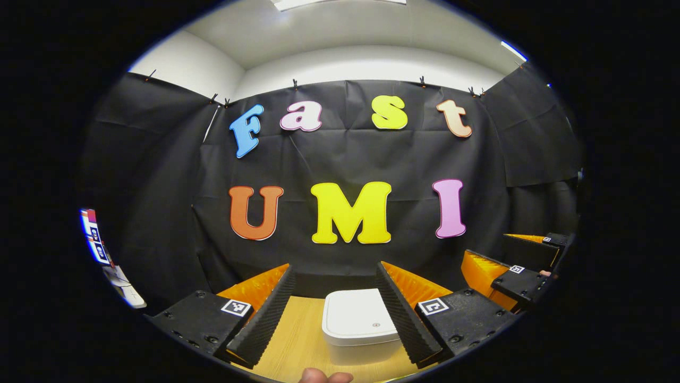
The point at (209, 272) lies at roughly 643 mm from the camera.
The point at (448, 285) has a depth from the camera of 565 mm.
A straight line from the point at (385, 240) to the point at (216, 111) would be 1285 mm long.
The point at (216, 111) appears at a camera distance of 743 mm.
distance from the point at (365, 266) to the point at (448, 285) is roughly 436 mm
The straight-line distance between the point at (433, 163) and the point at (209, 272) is 1322 mm.
